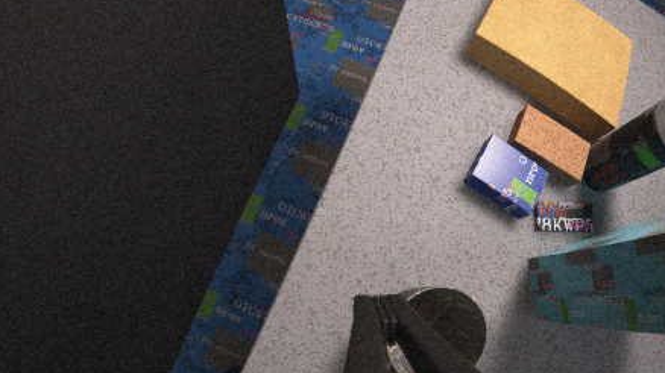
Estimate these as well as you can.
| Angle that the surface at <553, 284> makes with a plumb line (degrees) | 0 deg |
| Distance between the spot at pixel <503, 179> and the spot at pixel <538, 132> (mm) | 66 mm |
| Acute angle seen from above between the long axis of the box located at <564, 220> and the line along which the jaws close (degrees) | 5 deg |
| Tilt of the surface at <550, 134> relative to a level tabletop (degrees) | 0 deg |
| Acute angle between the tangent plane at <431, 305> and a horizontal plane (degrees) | 0 deg |
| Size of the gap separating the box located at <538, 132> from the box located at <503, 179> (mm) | 7 mm |
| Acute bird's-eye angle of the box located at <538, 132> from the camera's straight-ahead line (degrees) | 60 deg |
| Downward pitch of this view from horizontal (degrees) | 77 deg |
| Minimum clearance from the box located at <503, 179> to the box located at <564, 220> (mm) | 6 mm |
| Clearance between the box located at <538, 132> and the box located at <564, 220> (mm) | 17 mm |
